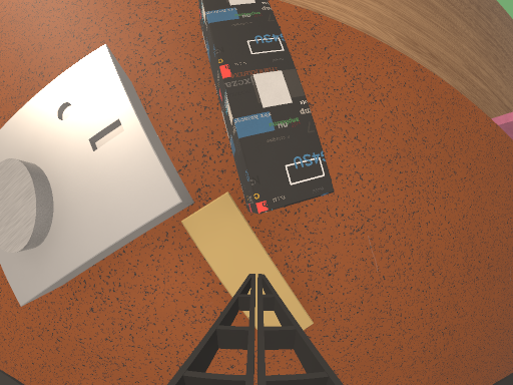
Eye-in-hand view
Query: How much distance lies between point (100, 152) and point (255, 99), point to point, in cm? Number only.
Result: 8.3
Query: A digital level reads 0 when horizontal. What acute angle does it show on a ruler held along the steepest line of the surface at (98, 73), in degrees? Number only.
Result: 0
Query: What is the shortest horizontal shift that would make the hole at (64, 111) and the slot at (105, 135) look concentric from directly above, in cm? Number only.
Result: 3.4
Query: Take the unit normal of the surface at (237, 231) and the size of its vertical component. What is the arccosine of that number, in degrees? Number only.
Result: 0
